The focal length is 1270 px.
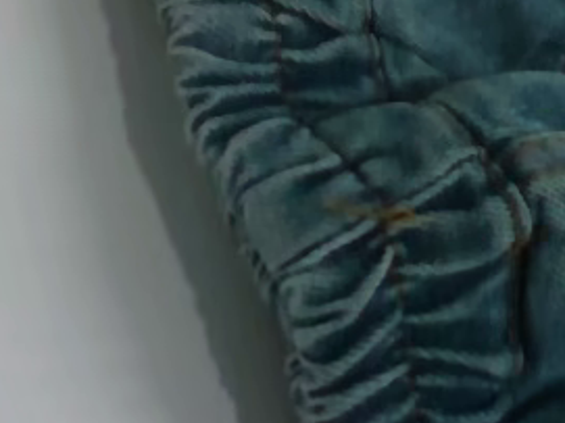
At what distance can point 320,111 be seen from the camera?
27.4 centimetres

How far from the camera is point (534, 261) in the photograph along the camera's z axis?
0.870ft

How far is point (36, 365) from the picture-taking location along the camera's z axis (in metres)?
0.251

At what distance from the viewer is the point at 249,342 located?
10.94 inches

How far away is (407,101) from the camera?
0.931ft

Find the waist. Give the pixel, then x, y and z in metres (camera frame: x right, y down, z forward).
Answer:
(309,121), at (0.006, -0.019, 0.271)

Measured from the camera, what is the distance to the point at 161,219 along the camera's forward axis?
276 mm

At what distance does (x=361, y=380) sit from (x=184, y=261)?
5.2cm

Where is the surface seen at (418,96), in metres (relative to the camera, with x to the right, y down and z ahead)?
(0.031, -0.026, 0.287)

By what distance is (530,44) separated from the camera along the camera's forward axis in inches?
12.20

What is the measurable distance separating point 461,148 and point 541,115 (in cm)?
2.9

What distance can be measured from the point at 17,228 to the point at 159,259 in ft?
0.103

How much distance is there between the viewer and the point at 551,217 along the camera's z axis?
0.874 feet

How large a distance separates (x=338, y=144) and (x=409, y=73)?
33mm

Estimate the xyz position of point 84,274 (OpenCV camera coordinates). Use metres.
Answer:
(-0.040, 0.013, 0.263)
